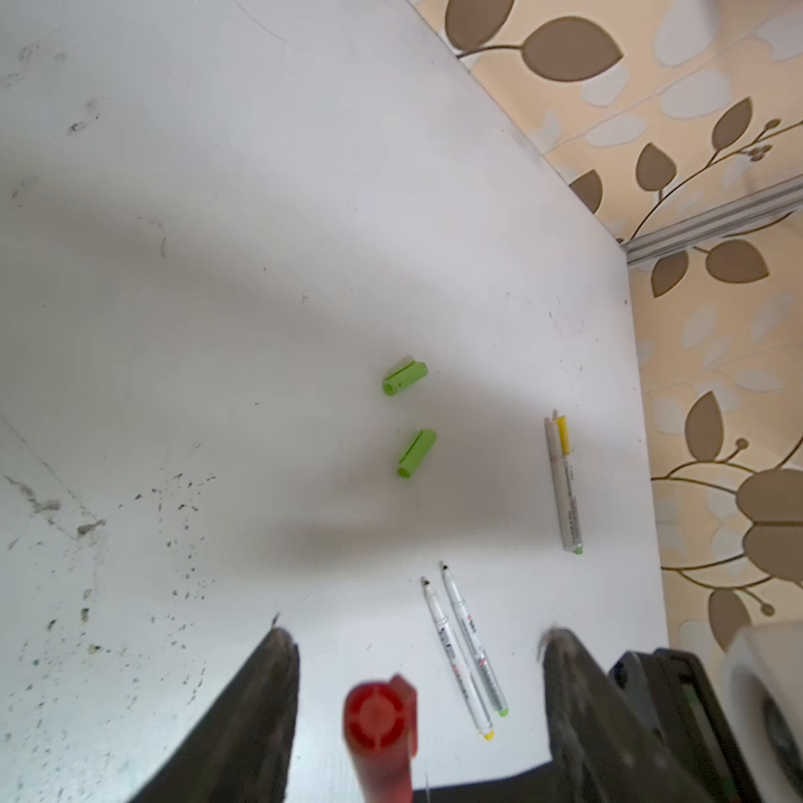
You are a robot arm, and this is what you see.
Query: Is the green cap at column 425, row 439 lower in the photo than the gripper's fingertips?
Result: No.
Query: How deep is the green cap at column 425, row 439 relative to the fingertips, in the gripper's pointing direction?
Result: 8.6 in forward.
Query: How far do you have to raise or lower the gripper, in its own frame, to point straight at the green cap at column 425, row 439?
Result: 3.3 in down.
